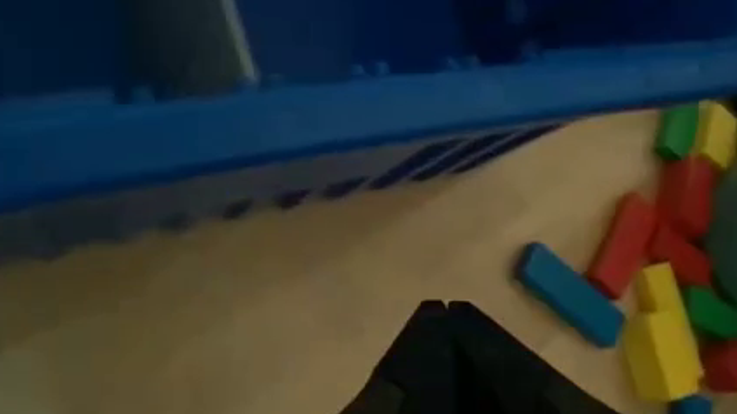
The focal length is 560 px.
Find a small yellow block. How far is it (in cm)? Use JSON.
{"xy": [661, 352], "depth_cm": 37.3}
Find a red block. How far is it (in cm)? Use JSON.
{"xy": [619, 260], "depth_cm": 38.3}
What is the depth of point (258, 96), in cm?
13.3
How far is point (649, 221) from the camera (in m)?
0.403
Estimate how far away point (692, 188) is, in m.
0.417
